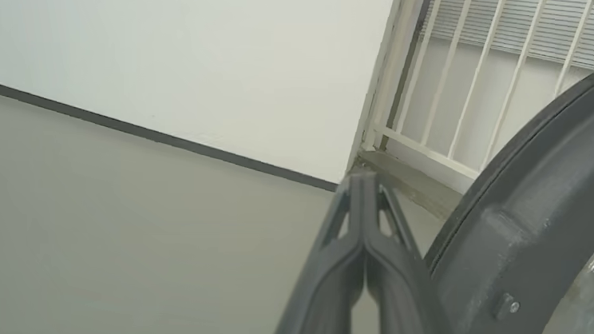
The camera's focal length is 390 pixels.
Q: What depth would a depth sensor at the camera report for pixel (239, 134)?
A: 5.3 ft
Q: whether pixel (577, 208) is farther from the viewer than the cream railing at pixel (520, 53)
Answer yes or no.
A: no
Q: Of pixel (532, 29) and pixel (123, 122), which one is farther from the camera?
A: pixel (123, 122)
Q: Distance between the cream railing at pixel (520, 53) and pixel (305, 154) please
A: 3.0 ft
Q: From where this photo was taken, how far away is pixel (199, 113)?
A: 5.3 ft
Q: From this vantage point, how far off is pixel (306, 113)?
A: 5.2 ft
